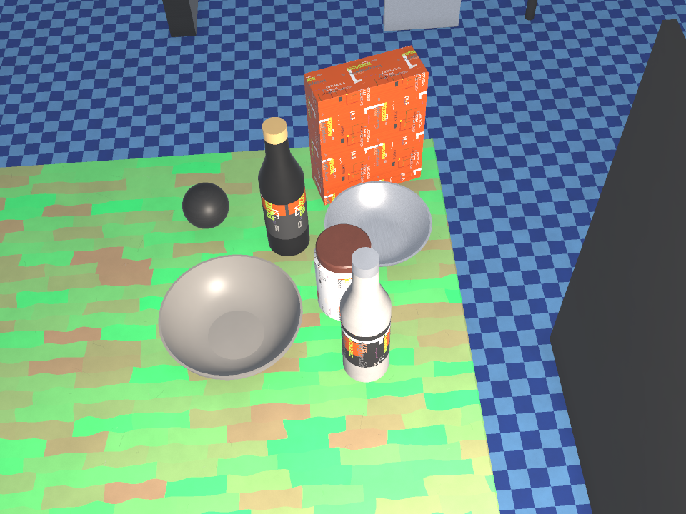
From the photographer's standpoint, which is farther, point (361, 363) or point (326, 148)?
point (326, 148)

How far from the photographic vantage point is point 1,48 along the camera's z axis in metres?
2.500

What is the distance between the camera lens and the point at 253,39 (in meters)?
2.497

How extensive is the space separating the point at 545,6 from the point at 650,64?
4.736 ft

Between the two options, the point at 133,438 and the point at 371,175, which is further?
the point at 371,175

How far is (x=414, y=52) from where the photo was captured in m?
1.112

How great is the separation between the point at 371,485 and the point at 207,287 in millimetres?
344

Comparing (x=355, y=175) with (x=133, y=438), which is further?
(x=355, y=175)

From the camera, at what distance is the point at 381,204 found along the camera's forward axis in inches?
47.79

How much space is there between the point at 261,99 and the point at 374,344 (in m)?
1.492

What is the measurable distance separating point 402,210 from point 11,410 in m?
0.590

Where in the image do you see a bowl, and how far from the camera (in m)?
(384, 218), 1.209 m

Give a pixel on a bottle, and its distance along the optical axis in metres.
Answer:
[282, 192], 1.066 metres

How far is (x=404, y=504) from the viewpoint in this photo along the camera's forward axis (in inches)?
38.13

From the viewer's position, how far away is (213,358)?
108.1cm

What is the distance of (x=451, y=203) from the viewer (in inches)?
83.17

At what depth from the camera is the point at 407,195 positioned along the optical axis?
1.198 meters

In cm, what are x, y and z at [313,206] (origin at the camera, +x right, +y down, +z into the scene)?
(-4.4, -7.5, 123.1)

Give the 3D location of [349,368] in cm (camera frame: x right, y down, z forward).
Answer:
(0.8, 14.0, 104.9)
